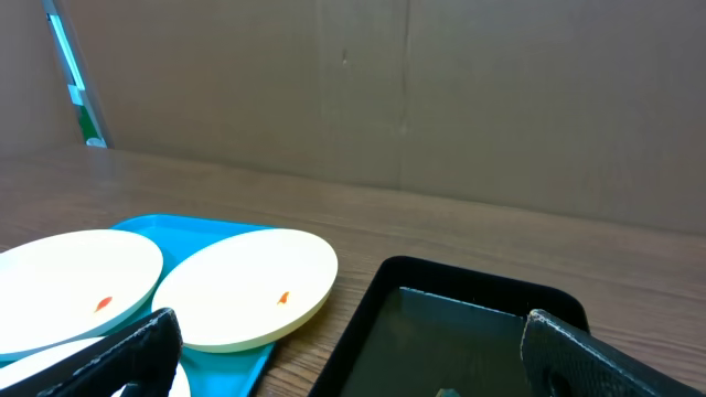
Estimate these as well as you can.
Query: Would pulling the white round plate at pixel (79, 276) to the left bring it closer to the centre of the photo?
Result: No.
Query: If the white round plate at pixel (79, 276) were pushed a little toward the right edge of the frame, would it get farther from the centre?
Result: No.
